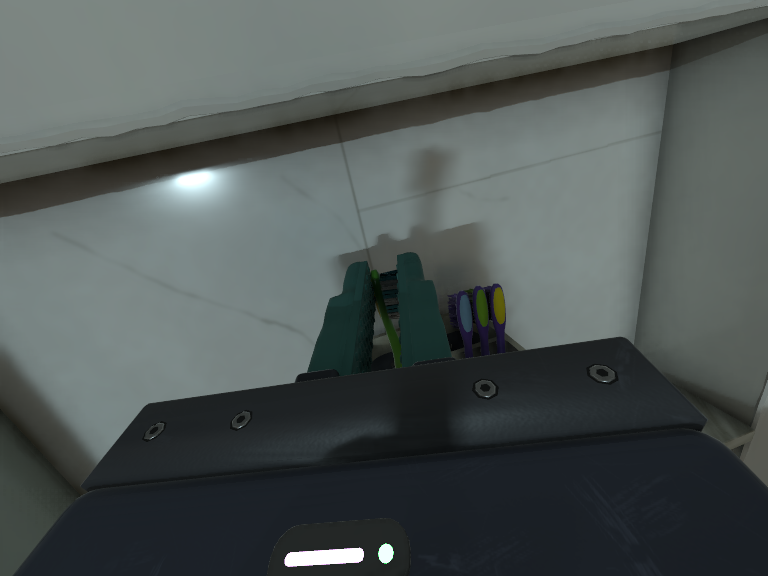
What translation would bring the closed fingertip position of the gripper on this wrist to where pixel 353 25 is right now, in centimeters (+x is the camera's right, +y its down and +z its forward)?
(-1.1, -8.1, -5.2)

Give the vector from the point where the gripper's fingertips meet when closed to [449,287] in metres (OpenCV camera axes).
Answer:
(0.057, 0.006, 0.113)

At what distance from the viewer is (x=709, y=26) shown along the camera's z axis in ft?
0.540

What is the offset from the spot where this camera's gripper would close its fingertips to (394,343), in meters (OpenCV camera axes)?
(0.005, 0.038, 0.014)

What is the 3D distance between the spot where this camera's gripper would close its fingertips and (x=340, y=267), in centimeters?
9.2

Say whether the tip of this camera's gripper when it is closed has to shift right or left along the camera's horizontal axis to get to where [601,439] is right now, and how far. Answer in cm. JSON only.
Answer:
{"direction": "right", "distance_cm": 3.2}

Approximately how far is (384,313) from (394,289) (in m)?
0.014

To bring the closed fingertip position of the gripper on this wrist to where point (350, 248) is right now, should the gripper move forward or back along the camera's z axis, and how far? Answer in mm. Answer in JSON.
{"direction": "forward", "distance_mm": 81}

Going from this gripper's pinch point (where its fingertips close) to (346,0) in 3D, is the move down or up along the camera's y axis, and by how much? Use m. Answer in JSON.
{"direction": "up", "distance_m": 0.087}

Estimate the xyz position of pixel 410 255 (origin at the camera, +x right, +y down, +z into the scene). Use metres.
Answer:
(0.012, -0.015, 0.141)

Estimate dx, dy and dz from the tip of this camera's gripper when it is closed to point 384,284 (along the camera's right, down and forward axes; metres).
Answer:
(-0.001, 0.005, -0.004)

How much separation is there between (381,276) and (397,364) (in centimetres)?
5.6

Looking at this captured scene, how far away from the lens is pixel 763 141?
0.671 feet

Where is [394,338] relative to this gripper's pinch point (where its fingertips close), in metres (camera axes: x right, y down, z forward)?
(0.005, 0.035, 0.013)

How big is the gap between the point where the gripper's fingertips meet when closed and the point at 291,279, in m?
0.107

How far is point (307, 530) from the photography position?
0.042 metres

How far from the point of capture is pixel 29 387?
0.709ft

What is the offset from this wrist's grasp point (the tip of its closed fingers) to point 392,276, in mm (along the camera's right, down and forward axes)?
(3, 1, -7)

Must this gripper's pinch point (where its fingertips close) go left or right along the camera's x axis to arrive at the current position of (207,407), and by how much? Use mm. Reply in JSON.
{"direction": "left", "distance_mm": 41}
